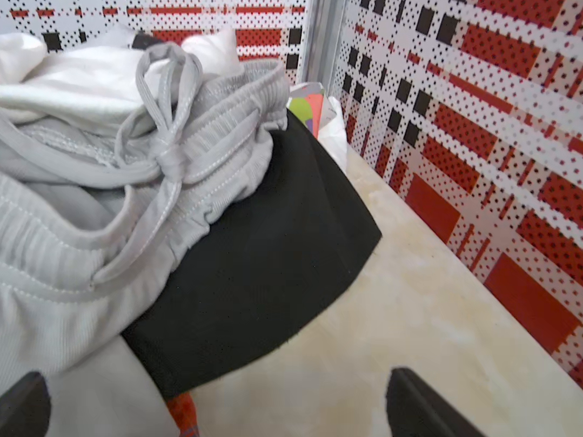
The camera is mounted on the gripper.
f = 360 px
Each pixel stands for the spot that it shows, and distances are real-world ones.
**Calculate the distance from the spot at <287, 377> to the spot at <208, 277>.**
Somewhere around 3.5 inches.

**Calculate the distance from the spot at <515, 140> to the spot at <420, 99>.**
Somewhere around 4.2 inches.

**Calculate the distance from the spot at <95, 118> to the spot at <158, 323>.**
Somewhere around 3.8 inches.

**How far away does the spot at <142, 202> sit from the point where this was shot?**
Roughly 5.7 inches.

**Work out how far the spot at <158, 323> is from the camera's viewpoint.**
The camera is 6.2 inches from the spot at <158, 323>.

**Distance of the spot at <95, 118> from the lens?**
It's 6.2 inches away.

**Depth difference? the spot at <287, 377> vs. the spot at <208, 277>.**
2.2 inches behind.

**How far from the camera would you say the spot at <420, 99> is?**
Somewhere near 15.8 inches.

